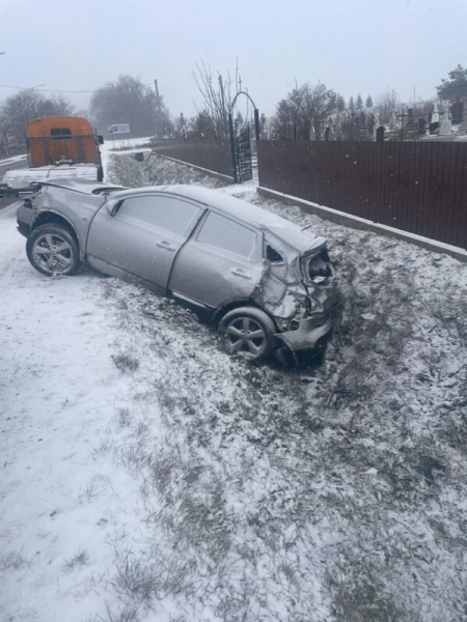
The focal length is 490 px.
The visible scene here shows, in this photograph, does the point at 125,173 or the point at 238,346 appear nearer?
the point at 238,346

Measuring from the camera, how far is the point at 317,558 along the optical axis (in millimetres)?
3645

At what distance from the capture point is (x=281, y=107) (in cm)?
2727

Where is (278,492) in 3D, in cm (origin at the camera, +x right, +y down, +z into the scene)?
(37, 151, 408)

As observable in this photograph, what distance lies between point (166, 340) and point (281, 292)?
1.43 m

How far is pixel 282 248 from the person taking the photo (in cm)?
578

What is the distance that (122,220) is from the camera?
6547 mm

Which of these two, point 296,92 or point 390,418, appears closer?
point 390,418

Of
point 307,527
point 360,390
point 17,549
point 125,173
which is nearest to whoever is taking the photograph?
point 17,549

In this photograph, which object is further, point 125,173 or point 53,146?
point 125,173

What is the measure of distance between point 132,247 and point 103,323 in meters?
1.23

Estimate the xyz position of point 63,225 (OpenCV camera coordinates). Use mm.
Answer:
(-2388, -1205, 6934)

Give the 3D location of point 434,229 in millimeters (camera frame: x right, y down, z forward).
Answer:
(3151, -1278, 7730)

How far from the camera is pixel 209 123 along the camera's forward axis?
2734cm

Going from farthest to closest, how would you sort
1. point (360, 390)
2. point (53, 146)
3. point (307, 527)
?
point (53, 146)
point (360, 390)
point (307, 527)

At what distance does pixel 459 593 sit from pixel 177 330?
3.78 m

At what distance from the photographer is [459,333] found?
587cm

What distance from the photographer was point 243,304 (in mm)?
5848

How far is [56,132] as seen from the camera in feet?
53.9

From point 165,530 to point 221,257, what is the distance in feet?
10.9

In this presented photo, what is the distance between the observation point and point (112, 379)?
184 inches

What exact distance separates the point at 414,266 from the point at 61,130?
13581mm

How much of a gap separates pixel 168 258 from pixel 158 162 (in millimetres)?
28155
